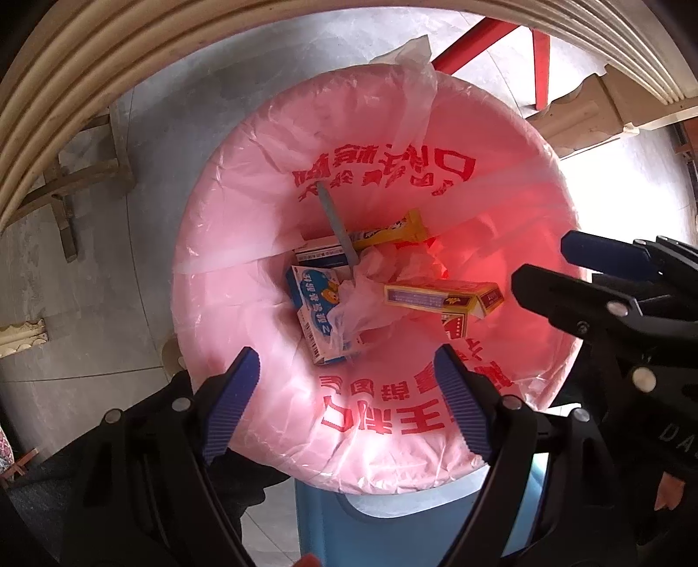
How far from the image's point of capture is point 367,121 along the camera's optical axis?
15.1 centimetres

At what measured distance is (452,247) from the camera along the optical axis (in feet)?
0.96

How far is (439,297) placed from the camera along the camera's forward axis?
0.20 metres

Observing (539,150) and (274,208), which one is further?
(274,208)

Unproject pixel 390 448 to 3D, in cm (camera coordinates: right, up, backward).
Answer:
(2.9, -11.9, -16.2)

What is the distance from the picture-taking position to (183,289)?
0.11 metres

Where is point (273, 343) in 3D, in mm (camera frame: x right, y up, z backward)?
(-62, -51, -207)

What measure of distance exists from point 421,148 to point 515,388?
0.19 m

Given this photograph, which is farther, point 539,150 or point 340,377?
point 340,377

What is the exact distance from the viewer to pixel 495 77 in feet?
1.27

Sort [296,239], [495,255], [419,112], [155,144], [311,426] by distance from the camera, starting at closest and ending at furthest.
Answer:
[419,112] → [311,426] → [495,255] → [296,239] → [155,144]

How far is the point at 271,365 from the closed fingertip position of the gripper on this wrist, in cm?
8.1

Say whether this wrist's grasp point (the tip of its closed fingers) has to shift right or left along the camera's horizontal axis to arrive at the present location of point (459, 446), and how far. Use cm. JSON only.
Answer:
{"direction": "right", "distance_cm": 7.7}

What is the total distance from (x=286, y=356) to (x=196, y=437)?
0.504 ft

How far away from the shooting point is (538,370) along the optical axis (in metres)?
0.15

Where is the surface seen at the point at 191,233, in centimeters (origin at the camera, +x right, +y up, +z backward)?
(-7.7, 2.3, -11.3)

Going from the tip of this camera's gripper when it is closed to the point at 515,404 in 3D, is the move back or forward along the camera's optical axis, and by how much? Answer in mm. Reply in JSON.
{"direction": "back", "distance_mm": 64}

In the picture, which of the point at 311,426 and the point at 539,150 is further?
the point at 311,426

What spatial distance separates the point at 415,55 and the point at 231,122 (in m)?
0.38

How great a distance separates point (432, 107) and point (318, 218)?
0.16 metres

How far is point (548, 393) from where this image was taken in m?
0.14

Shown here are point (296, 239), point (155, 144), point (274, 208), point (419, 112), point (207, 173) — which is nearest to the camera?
point (207, 173)

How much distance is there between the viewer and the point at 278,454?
0.414 ft

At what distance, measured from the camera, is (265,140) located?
0.400 ft

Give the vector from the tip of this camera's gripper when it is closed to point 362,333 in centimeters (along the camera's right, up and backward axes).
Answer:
(1.3, -1.6, -12.6)

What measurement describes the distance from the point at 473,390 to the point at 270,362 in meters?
0.14

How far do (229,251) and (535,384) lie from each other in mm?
217
